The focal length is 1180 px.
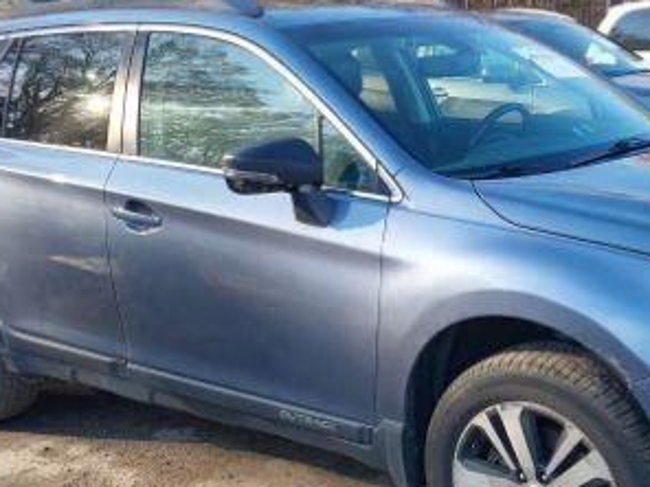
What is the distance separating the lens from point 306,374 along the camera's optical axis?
3.81 m

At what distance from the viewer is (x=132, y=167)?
432 cm

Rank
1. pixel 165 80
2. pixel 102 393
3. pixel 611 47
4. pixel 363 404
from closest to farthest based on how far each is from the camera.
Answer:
pixel 363 404 < pixel 165 80 < pixel 102 393 < pixel 611 47

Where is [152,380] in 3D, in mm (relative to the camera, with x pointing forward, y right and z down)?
(4360, -620, 500)

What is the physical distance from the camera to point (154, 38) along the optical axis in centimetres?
441

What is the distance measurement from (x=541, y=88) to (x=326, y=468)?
5.47ft

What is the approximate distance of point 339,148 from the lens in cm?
375

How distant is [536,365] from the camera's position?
3.20m

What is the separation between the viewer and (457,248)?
3.36 m

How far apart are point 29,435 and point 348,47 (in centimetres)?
232

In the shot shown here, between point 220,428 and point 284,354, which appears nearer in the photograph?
point 284,354

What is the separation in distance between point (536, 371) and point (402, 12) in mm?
1872

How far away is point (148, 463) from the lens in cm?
478

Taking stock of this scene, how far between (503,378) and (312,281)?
75 cm

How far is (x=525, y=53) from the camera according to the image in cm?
463

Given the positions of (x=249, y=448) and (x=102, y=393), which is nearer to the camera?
(x=249, y=448)

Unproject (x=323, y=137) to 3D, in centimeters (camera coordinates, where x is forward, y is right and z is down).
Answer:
(379, 0, -34)

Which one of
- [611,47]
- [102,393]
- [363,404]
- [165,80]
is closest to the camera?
[363,404]

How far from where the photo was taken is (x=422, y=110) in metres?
3.92

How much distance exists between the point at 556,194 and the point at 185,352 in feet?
4.91

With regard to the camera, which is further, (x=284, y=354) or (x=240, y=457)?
(x=240, y=457)

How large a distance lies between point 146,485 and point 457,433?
1.61m

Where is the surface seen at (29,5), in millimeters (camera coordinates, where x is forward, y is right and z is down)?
(5274, -1244, -1010)
